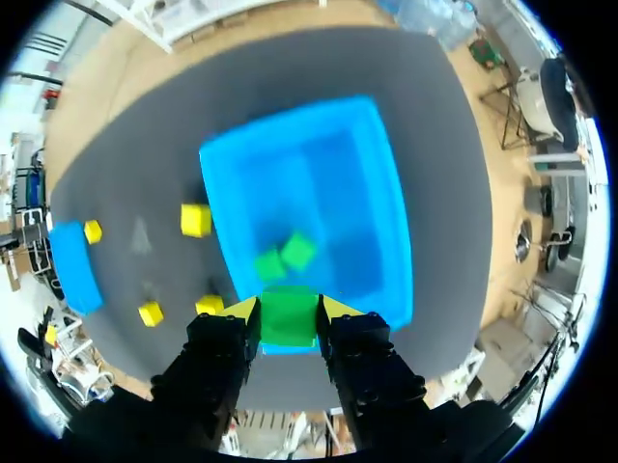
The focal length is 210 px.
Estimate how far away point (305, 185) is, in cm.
23.3
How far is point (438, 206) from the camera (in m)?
0.226
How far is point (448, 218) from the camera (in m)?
0.226
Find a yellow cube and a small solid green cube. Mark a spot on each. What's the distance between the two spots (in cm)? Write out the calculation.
Yellow cube: pixel (196, 226), depth ≈ 22.5 cm
Small solid green cube: pixel (299, 250), depth ≈ 21.1 cm
Difference across the image ≈ 12.6 cm
Depth difference = 22.5 − 21.1 = 1.4 cm
Straight-line distance = √(difference across the image² + depth difference²) = √(12.6² + 1.4²) = 12.7 cm
